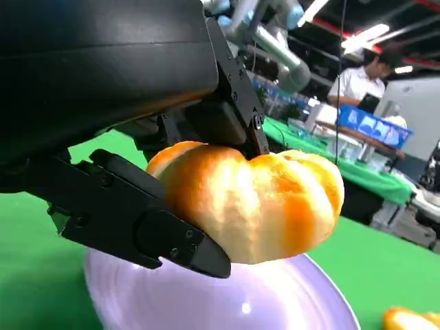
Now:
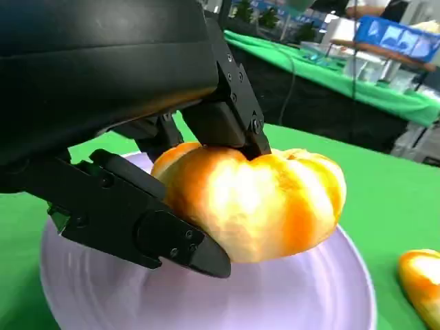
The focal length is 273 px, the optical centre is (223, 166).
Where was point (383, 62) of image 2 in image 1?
[360, 145]
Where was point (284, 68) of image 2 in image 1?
[276, 139]
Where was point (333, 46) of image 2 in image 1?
[317, 126]
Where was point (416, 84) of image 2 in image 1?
[389, 168]
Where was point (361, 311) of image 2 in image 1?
out of view
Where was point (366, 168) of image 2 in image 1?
[349, 235]
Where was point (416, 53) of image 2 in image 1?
[388, 140]
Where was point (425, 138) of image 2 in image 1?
[398, 218]
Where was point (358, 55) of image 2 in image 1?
[339, 136]
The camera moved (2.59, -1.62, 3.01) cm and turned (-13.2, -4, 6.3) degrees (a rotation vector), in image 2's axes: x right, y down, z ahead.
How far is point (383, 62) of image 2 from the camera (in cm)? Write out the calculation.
In image 1: (360, 145)
Lens distortion: small
With the camera's turn undone = (360, 145) rotated by (13.2, 4, -6.3) degrees = (386, 59)
Shift in x = 386 − 383 = 3 px, too small to triangulate
Depth ≈ 80.7 cm
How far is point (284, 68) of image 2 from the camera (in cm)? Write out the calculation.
In image 1: (276, 139)
Lens distortion: small
With the camera's turn undone = (276, 139) rotated by (13.2, 4, -6.3) degrees = (292, 65)
Shift in x = 292 − 284 = 8 px, too small to triangulate
Depth ≈ 73.6 cm
